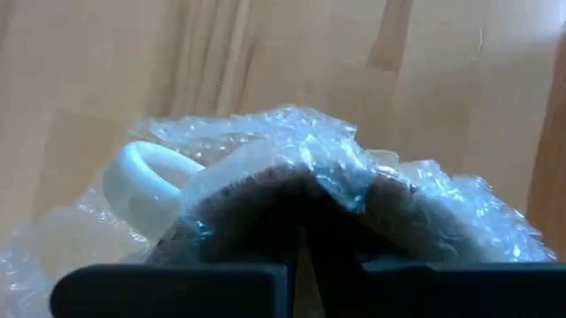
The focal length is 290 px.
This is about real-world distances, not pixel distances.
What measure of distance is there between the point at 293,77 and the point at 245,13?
0.033 meters

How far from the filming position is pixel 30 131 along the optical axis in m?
0.120

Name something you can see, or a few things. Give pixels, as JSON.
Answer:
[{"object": "mug", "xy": [146, 181]}]

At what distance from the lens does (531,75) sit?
0.415ft

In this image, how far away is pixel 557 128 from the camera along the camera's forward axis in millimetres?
129

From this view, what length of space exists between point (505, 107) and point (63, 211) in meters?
0.201

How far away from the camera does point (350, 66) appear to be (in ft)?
0.403

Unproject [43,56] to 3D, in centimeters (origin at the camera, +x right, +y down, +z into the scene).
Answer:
(-9.9, -4.3, 11.7)

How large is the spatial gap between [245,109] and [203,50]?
0.098 ft

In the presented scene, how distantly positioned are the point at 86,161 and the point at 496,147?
18.2 cm

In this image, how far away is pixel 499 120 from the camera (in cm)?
12.8

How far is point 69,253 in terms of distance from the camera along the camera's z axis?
121 millimetres

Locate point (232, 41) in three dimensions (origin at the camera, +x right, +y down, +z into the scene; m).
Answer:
(-0.021, -0.050, 0.120)

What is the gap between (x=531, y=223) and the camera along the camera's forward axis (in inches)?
5.29

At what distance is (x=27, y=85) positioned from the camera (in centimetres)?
11.8
